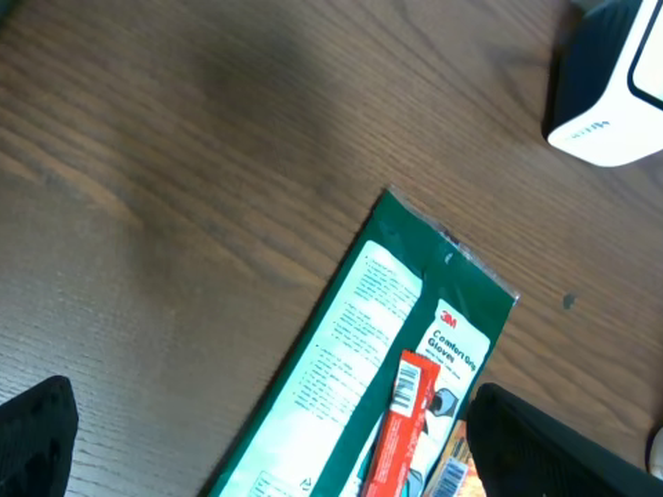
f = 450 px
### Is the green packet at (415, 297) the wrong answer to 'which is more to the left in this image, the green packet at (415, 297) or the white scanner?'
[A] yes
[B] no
[B]

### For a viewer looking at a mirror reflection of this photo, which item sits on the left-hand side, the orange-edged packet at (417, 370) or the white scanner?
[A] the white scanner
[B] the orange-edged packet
[A]

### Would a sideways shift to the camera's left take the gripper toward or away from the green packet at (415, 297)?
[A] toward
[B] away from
[B]

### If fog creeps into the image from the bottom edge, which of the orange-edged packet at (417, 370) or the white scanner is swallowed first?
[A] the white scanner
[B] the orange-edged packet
[B]

